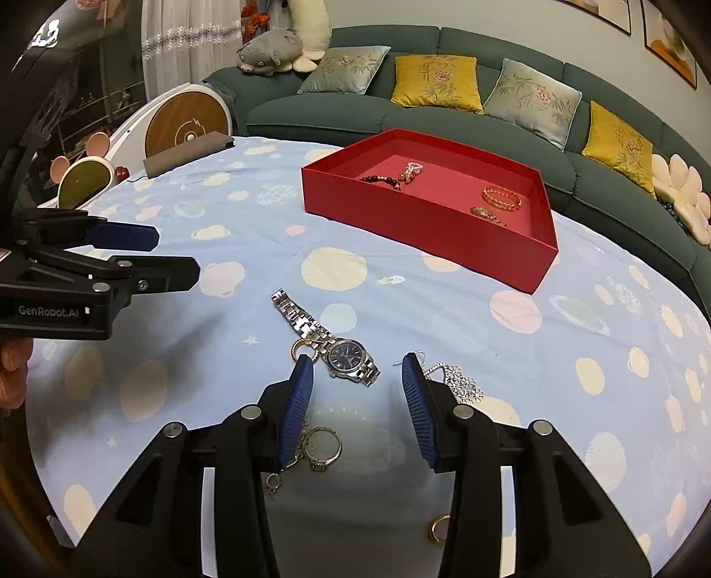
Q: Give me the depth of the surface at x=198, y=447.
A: 6.3 centimeters
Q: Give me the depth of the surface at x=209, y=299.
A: 18.9 centimeters
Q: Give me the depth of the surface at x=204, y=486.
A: 9.7 centimeters
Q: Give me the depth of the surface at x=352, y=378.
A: 14.8 centimeters
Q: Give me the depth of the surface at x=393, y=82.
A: 109.6 centimeters
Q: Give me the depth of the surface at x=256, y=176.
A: 35.5 centimeters
